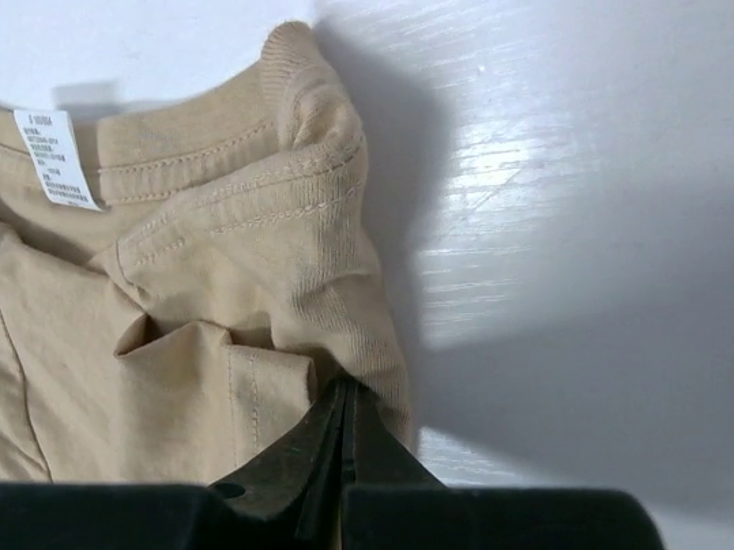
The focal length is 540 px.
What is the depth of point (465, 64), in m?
0.109
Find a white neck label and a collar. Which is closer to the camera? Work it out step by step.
White neck label: pixel (57, 159), depth: about 16.5 cm
Collar: pixel (234, 204), depth: about 13.3 cm
Compare the depths: 13.3 < 16.5
Closer to the camera: collar
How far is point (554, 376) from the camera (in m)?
0.121
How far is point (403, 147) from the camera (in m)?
0.120
